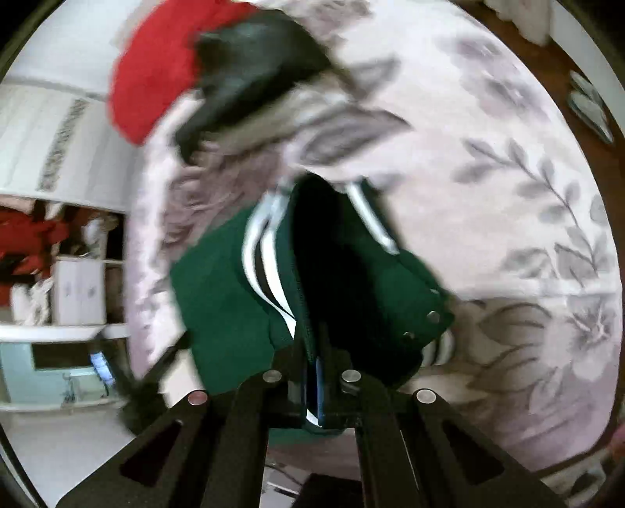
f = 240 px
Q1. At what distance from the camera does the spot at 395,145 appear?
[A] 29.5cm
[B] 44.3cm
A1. A

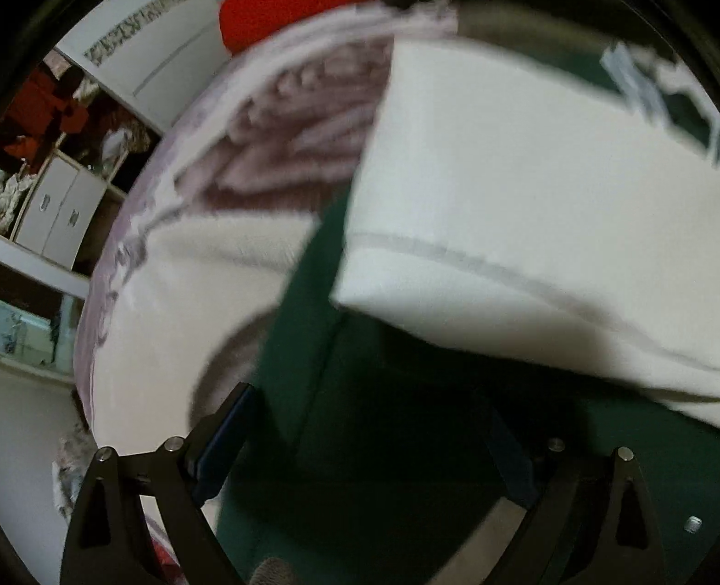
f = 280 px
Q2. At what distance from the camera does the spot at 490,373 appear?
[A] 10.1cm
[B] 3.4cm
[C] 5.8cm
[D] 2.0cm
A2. A

